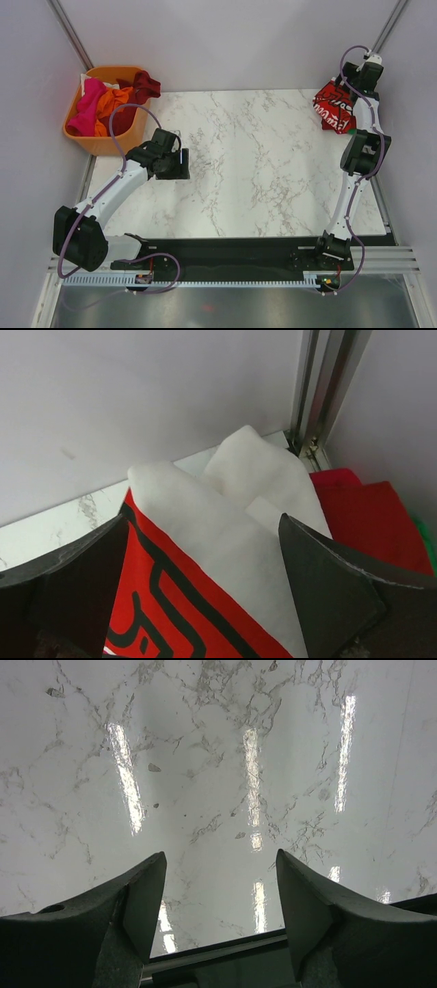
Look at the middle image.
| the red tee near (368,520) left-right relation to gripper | right |
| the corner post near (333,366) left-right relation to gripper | right |
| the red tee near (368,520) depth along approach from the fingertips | 1.2 centimetres |
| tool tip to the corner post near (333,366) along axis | 11.2 centimetres |
